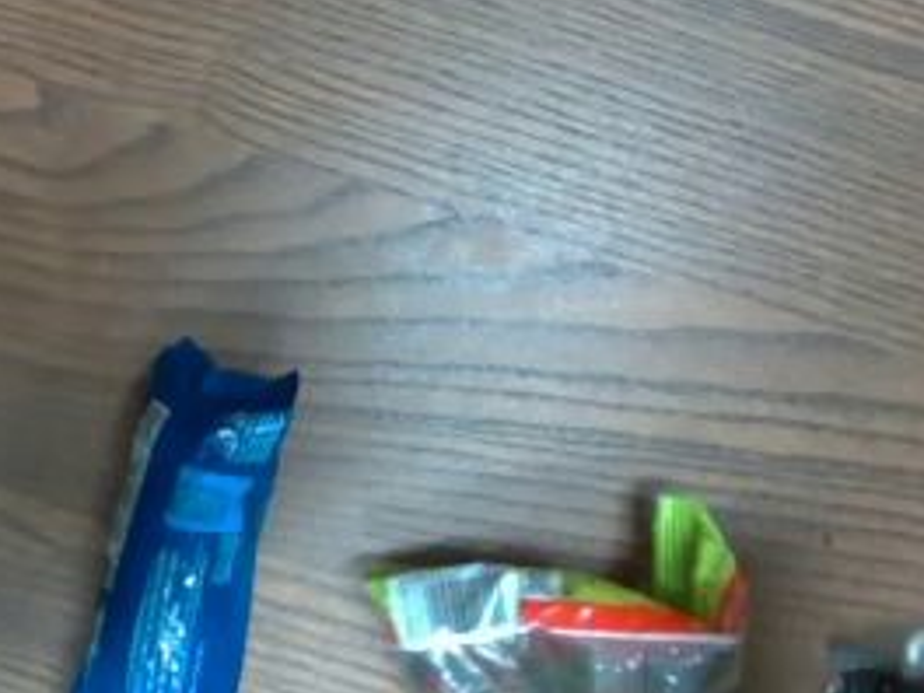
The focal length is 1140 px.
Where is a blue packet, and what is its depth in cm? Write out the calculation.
Position in the image: (155, 691)
Edges: (92, 646), (235, 678)
Size in the image = sqrt((235 - 92)**2 + (678 - 646)**2) = 147 px
Real size ~ 4.3 cm
Depth = focal length * real size / size in the image = 1140 * 4.3 / 147 = 33.3 cm
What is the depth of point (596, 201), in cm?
35.7
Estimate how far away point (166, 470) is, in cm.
31.8
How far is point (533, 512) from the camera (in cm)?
36.6
